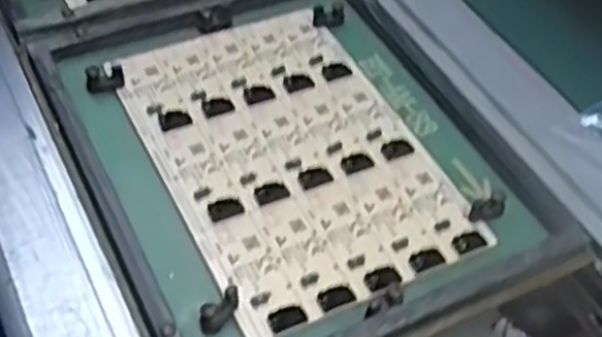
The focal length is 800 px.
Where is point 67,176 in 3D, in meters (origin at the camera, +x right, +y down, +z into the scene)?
(-0.113, 0.004, 0.392)

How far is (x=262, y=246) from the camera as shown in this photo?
0.372 meters

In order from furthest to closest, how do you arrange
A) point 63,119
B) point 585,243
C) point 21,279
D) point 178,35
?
1. point 178,35
2. point 63,119
3. point 585,243
4. point 21,279

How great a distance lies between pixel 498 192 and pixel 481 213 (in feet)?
0.052

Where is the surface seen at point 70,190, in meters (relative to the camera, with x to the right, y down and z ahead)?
(-0.110, 0.010, 0.386)

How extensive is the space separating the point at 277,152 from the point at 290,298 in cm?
8.8

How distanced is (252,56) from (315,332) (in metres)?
0.184

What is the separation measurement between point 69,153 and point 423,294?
18.8cm

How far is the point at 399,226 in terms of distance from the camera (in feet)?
1.266

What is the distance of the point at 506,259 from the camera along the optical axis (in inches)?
14.51

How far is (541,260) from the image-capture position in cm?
36.8

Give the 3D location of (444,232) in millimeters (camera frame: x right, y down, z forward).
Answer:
(69, 31, 385)

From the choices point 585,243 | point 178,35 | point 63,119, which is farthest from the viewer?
point 178,35

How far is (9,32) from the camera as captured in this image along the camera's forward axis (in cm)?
46.8

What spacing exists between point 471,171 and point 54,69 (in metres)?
0.228

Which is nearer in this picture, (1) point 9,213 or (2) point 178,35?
(1) point 9,213

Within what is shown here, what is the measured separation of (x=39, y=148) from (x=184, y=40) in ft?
0.369

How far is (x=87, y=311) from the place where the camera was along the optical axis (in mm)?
337

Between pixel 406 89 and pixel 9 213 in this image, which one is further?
pixel 406 89

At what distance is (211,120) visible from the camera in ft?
1.389

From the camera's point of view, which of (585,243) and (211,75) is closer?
(585,243)

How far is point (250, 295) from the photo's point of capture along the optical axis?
0.352 metres

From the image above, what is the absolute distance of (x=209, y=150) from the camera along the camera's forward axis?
1.344 feet
